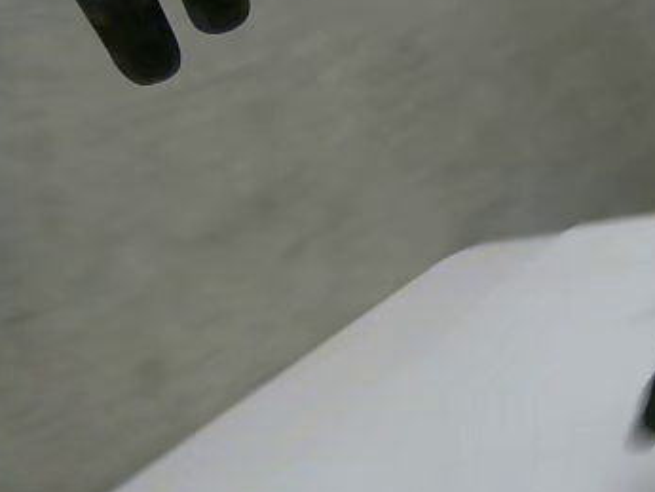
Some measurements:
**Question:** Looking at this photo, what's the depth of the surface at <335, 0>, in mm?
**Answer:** 899

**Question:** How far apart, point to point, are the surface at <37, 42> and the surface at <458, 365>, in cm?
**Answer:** 45.3

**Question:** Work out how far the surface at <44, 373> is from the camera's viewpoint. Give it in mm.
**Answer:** 655

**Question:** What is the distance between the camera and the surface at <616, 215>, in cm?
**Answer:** 126.0

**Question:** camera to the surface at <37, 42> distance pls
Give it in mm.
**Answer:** 681

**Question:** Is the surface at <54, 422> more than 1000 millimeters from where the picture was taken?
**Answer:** Nope.

